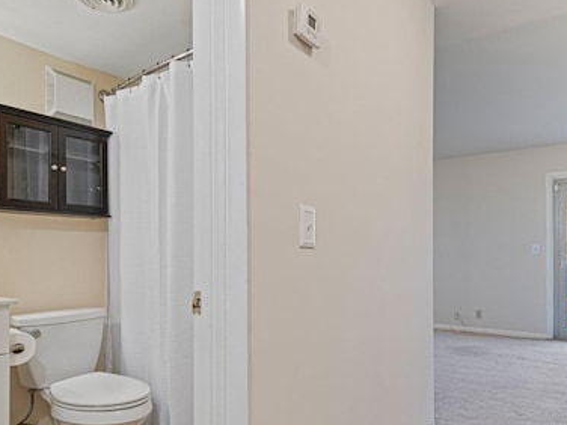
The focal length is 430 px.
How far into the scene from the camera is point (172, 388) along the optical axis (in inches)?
78.0

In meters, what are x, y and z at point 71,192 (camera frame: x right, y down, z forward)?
(-1.15, -0.10, 2.40)

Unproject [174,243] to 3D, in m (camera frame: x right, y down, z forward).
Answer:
(-0.52, 0.16, 2.08)

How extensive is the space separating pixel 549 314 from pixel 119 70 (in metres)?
5.04

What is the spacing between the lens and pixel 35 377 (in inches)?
79.7

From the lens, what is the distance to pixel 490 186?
5.38m

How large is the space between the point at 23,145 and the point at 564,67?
335cm

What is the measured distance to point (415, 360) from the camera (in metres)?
1.96

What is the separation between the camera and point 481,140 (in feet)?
15.9

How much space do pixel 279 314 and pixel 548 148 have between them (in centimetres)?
508

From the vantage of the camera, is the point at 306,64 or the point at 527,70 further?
the point at 527,70

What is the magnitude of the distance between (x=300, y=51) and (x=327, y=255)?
1.98 feet

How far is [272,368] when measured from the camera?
1097mm

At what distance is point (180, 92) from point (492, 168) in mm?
4486

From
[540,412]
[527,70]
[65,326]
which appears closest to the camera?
[65,326]

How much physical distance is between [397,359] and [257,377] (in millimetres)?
940

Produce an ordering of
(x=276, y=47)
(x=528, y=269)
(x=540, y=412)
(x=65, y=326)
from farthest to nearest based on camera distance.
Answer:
(x=528, y=269), (x=540, y=412), (x=65, y=326), (x=276, y=47)

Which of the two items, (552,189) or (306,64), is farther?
(552,189)

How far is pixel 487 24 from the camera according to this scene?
2.48m

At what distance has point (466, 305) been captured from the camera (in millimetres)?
5441

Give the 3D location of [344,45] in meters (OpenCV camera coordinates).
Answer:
(0.21, -0.55, 1.50)

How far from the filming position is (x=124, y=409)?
170cm

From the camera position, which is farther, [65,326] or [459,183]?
[459,183]
